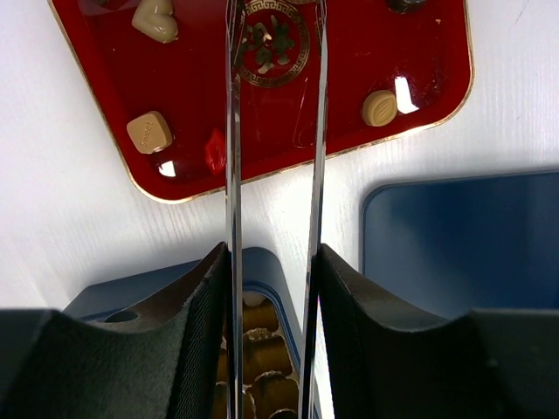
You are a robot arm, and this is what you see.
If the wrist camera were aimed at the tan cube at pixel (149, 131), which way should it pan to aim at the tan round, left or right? right
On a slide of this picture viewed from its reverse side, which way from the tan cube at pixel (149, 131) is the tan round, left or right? left
